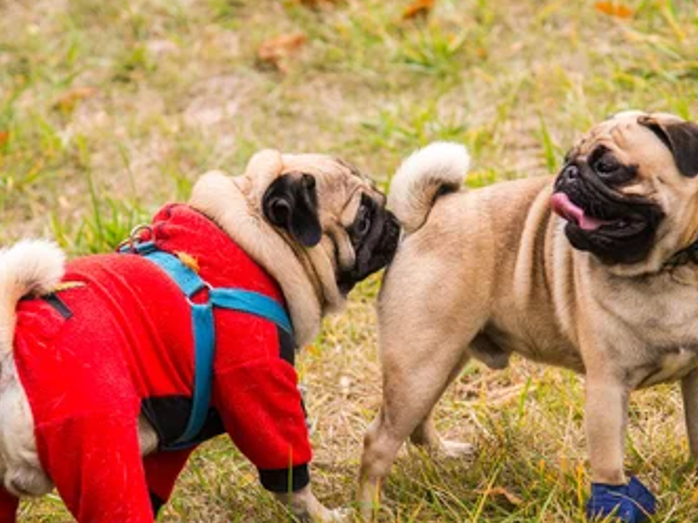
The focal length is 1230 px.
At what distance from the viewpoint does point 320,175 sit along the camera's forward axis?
4328 mm

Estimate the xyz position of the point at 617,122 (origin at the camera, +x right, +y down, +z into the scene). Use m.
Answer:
(0.83, -0.43, 3.76)

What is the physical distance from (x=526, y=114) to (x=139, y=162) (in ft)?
6.96

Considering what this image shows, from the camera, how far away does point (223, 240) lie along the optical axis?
4084mm

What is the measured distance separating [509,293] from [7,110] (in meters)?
4.03

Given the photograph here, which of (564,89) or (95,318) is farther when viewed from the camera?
(564,89)

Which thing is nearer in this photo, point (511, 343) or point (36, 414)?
point (36, 414)

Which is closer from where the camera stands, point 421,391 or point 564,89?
point 421,391

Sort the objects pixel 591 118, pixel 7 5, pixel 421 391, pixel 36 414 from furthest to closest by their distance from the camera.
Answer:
pixel 7 5
pixel 591 118
pixel 421 391
pixel 36 414

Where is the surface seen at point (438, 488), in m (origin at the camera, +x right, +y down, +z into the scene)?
(0.31, 0.79, 4.24)

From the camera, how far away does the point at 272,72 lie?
7459 millimetres

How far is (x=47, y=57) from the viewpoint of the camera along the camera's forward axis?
7.87m

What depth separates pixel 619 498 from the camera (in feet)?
12.4

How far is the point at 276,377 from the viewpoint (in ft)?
12.7

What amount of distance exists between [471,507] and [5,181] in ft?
12.0

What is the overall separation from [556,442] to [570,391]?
381 mm

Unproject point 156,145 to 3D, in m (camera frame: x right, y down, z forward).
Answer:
(-1.07, -0.64, 6.95)

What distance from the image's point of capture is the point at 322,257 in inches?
167

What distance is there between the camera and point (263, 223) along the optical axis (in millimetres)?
4162

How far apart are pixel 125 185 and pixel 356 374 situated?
207 centimetres

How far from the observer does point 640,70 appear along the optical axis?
6516 millimetres

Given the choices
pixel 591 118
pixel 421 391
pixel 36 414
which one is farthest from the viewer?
pixel 591 118

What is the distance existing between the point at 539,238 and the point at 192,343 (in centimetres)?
123
